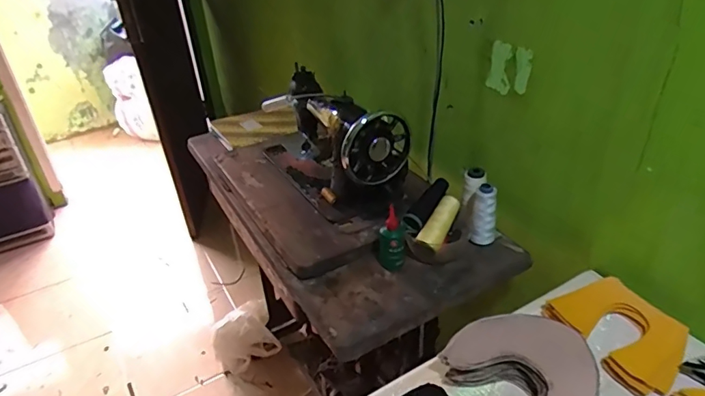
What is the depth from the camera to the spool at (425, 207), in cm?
87.4
